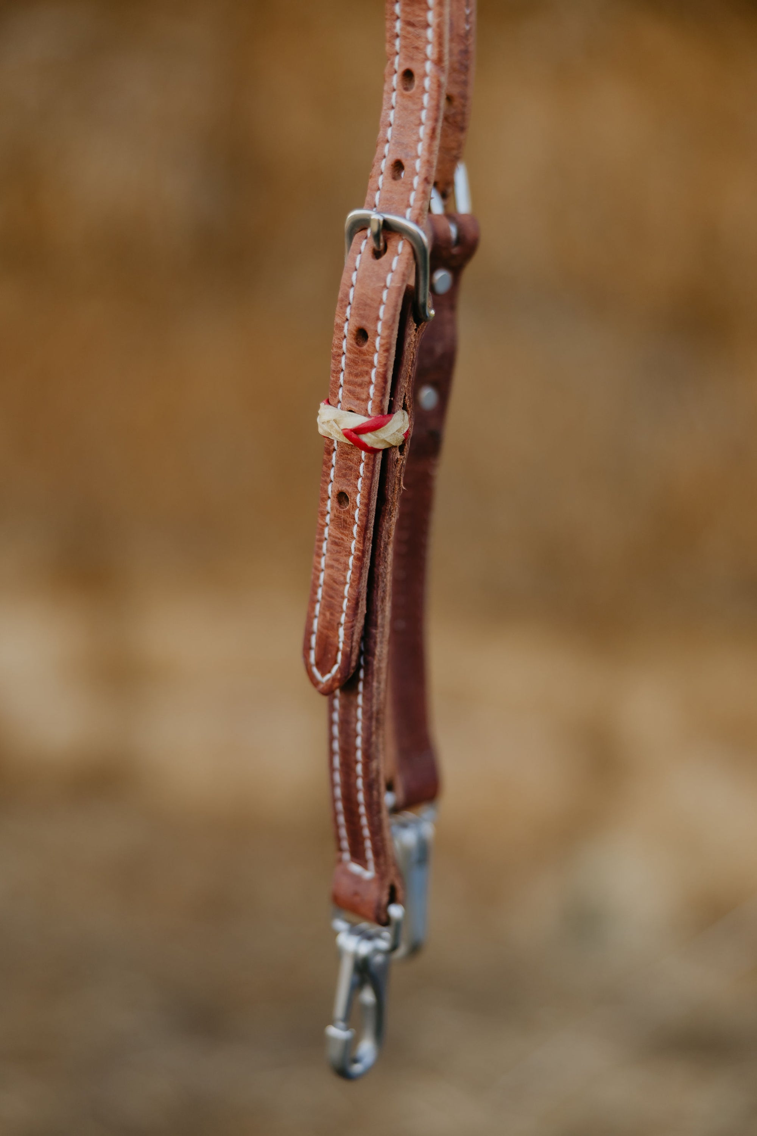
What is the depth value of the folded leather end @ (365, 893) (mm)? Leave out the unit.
532
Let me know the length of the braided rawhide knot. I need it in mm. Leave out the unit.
27
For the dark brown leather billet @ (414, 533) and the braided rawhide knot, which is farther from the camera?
dark brown leather billet
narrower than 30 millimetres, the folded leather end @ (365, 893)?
Yes
